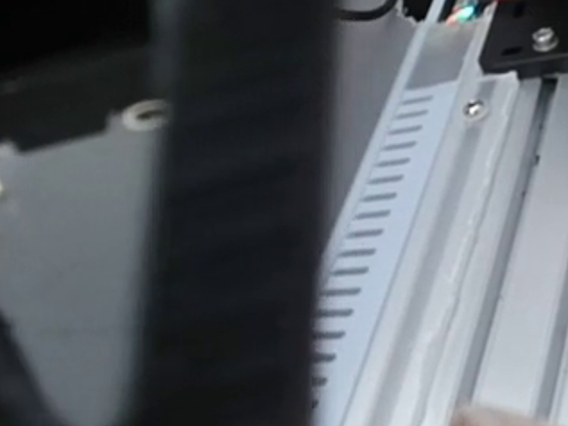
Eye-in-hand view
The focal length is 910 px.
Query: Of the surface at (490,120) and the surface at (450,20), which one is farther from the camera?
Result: The surface at (450,20)
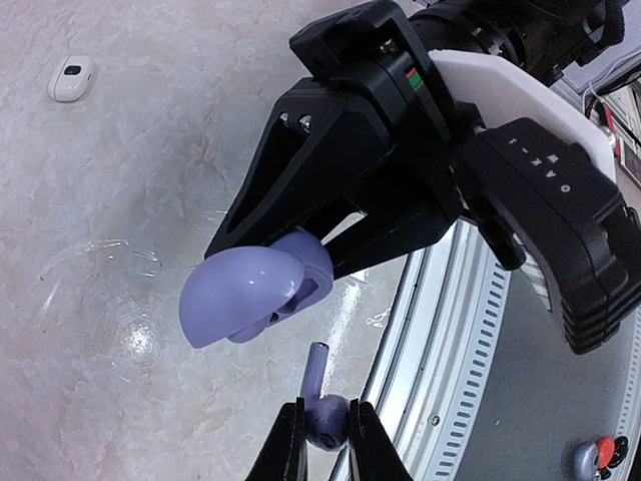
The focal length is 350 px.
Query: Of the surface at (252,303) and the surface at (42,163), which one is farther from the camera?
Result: The surface at (42,163)
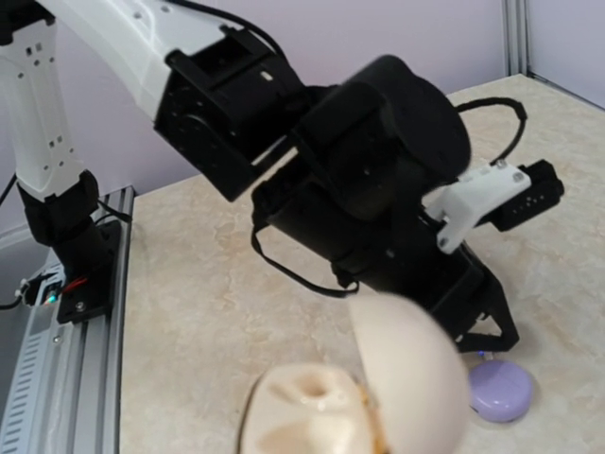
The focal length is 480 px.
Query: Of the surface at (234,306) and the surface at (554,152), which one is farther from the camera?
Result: The surface at (554,152)
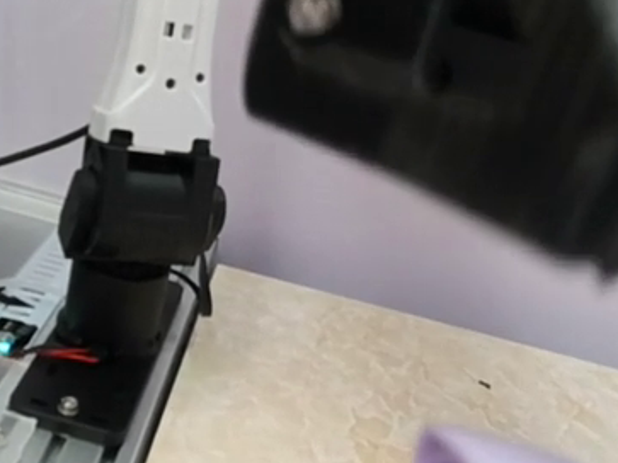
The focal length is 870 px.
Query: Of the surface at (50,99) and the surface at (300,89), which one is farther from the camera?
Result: The surface at (50,99)
